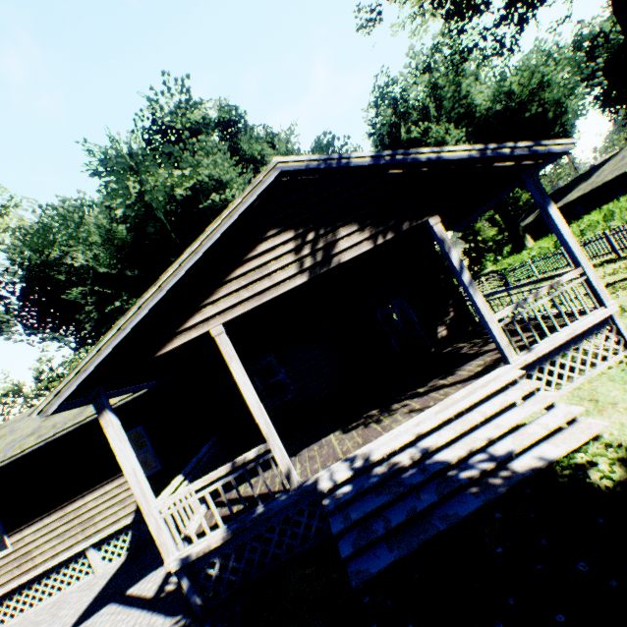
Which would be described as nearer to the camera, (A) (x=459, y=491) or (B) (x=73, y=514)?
(A) (x=459, y=491)

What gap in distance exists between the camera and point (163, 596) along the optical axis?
6822 millimetres

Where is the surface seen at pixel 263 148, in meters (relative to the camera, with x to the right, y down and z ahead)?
(-4.32, -14.26, 27.19)

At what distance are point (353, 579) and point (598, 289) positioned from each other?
7322mm

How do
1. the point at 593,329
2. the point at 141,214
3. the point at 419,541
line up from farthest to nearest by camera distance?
1. the point at 141,214
2. the point at 593,329
3. the point at 419,541

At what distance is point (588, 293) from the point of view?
677 centimetres

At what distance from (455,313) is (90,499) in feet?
45.6

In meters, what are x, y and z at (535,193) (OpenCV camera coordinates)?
(4.88, -2.66, 6.93)

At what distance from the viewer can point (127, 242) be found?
1897cm

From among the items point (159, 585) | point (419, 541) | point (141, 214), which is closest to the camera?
point (419, 541)

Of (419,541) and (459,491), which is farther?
(459,491)

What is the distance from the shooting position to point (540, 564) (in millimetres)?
3471

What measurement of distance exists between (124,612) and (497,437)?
8915mm

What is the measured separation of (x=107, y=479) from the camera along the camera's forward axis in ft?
33.6

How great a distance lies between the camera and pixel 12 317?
1950cm

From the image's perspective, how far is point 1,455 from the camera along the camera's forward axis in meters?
9.49

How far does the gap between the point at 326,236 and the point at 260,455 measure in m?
7.02

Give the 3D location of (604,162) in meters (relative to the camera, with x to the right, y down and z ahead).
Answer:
(32.14, -16.68, 34.73)

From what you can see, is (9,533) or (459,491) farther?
(9,533)

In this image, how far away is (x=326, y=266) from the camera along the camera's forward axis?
6378 millimetres

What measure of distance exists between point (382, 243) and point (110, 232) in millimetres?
19223

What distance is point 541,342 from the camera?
656cm

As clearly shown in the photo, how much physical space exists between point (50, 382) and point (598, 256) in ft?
236
